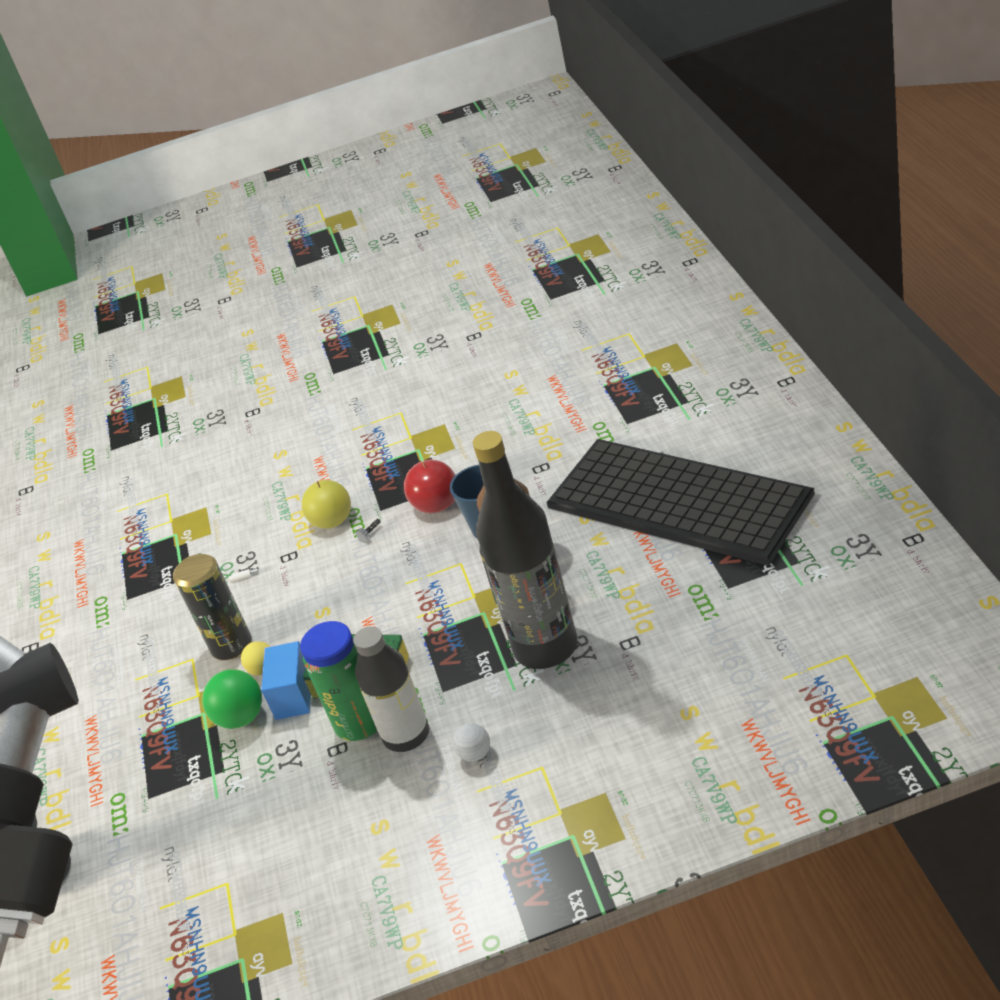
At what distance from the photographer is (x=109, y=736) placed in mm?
1674

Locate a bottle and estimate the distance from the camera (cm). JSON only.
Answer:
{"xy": [522, 563], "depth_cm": 150.4}

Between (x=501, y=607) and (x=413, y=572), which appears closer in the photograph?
(x=501, y=607)

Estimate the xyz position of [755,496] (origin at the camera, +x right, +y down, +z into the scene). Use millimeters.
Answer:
(305, -4, 1720)

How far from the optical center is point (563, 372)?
2021mm

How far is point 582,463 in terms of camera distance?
183.5 cm

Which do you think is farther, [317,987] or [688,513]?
[688,513]

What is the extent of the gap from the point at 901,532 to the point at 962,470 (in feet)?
0.403

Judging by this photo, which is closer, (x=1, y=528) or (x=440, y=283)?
(x=1, y=528)

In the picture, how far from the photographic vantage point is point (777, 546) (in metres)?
1.659

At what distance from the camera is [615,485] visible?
70.45 inches

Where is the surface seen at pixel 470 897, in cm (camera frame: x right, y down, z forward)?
(-2.9, 38.7, 140.3)

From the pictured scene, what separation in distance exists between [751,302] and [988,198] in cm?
184.5

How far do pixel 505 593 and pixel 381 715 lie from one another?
18.4 cm

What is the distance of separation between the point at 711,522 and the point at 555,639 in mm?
256

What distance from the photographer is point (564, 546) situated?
1751 mm

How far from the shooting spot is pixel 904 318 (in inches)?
62.20

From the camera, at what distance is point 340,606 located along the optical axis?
1757 mm
